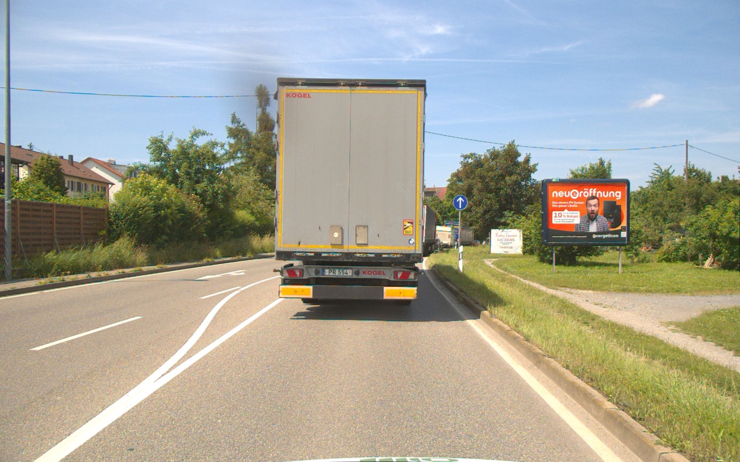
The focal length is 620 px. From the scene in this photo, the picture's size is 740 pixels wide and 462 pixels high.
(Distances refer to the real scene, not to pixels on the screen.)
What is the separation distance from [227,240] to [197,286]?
16721mm

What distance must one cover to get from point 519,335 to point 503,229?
39280 mm

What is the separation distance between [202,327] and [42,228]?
11.2 metres

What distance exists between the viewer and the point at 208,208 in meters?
31.5

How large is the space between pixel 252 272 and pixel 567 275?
12.9 m

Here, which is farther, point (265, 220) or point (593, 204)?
point (265, 220)

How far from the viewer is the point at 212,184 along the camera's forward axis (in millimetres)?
31878

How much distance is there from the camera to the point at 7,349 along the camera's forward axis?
780 cm

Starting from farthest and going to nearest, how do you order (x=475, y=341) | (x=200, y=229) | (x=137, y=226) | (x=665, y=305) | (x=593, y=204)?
(x=200, y=229), (x=593, y=204), (x=137, y=226), (x=665, y=305), (x=475, y=341)

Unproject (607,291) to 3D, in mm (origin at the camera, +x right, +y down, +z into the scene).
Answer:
(8146, 2157, 21855)

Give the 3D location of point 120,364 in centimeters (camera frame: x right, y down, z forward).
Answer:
(-290, 148, 706)

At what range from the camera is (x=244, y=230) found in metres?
38.2

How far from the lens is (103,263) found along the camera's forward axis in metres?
19.7

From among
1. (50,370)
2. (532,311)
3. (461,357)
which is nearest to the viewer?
(50,370)

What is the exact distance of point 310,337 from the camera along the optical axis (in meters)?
8.95

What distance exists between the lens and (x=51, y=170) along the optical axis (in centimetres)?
5855

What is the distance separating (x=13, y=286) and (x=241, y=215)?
23.7 metres

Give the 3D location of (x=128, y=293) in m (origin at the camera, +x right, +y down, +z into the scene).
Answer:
(-5.72, 1.47, 14.39)

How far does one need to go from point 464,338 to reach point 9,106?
1349cm

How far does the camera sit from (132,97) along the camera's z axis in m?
45.0

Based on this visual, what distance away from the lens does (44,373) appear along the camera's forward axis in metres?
6.50

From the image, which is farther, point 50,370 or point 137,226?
point 137,226

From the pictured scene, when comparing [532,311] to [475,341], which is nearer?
[475,341]
